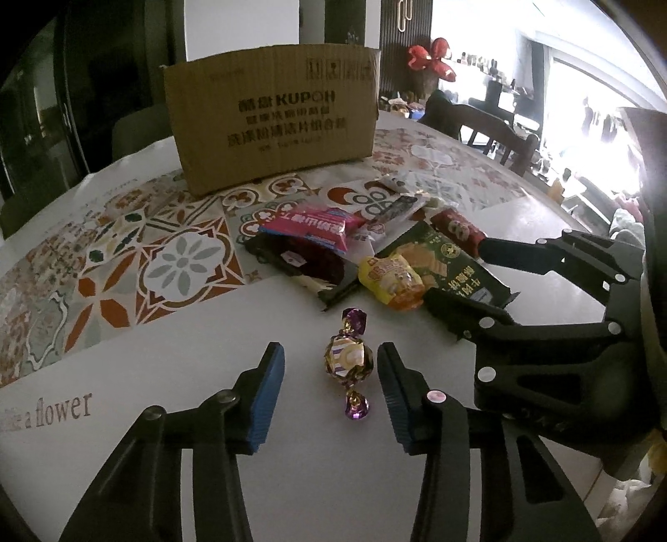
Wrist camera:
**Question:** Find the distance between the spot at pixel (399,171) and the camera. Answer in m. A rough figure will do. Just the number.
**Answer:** 0.29

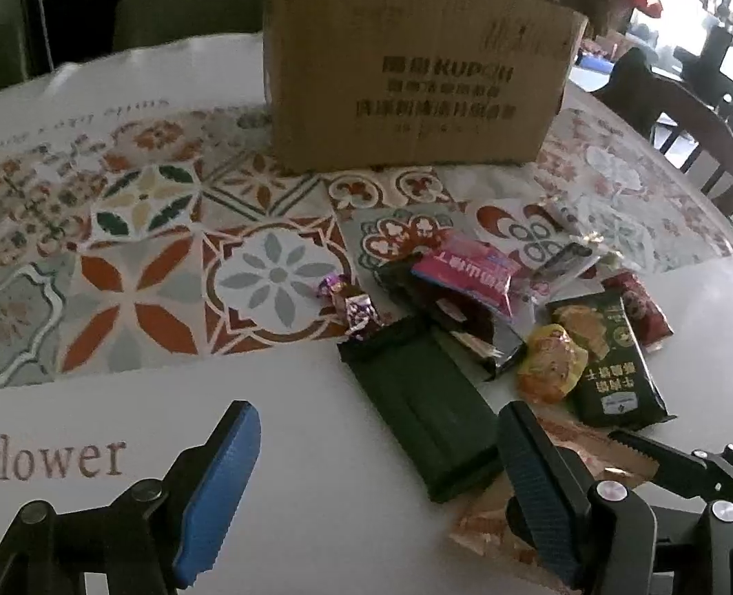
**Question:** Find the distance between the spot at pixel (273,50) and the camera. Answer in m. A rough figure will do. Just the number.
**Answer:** 0.24

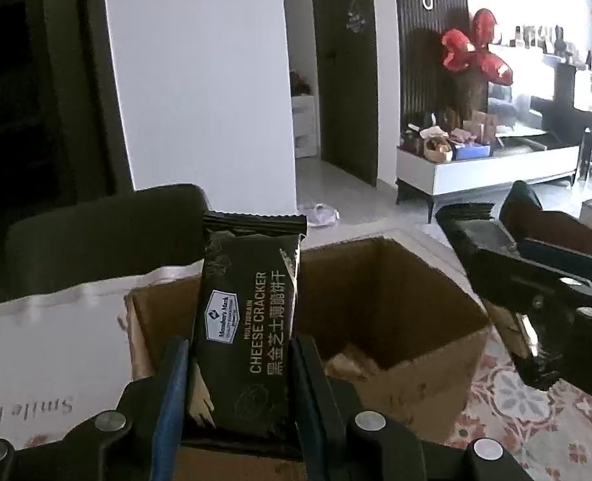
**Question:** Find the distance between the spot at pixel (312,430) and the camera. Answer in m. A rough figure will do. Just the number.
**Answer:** 0.08

